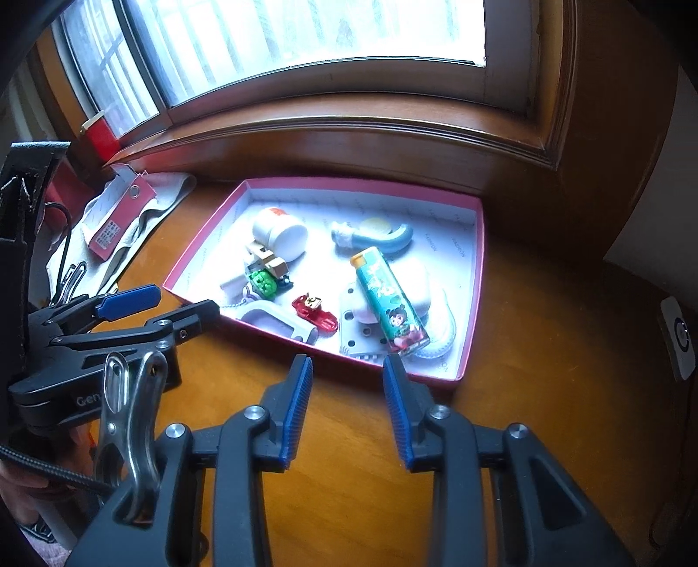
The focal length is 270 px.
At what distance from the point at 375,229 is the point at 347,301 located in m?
0.071

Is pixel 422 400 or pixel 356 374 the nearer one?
pixel 422 400

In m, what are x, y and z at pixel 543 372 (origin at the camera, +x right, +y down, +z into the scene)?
(0.147, 0.060, 0.159)

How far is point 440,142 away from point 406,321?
155 mm

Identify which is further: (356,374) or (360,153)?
(360,153)

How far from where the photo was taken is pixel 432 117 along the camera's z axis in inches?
7.67

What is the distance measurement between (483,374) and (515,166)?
0.547ft

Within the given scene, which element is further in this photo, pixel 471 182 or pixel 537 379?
pixel 471 182

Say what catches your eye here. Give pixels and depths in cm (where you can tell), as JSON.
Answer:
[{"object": "white jar", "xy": [279, 231], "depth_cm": 21.9}, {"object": "green toy keychain", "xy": [261, 281], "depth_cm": 21.9}, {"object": "pink-rimmed white tray", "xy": [473, 279]}, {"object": "green lighter", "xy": [388, 305], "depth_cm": 16.1}, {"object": "red toy car", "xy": [314, 310], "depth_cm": 20.5}]

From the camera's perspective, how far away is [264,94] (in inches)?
12.47

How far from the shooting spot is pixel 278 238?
0.220 m

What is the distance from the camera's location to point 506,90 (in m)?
0.184

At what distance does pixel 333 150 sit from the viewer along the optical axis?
25.0cm

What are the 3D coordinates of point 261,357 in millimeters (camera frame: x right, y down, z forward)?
(-72, 52, 206)

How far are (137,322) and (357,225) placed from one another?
289 millimetres

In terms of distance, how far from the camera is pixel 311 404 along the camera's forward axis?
0.180 m

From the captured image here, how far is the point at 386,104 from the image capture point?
22.8 cm

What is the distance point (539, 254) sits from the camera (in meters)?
0.212
